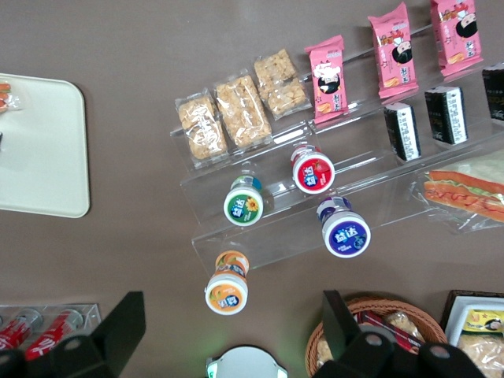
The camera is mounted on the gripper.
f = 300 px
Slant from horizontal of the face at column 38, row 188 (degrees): 1°
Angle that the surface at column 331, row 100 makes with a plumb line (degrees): 85°
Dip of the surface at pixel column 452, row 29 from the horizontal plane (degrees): 2°
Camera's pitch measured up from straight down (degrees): 17°
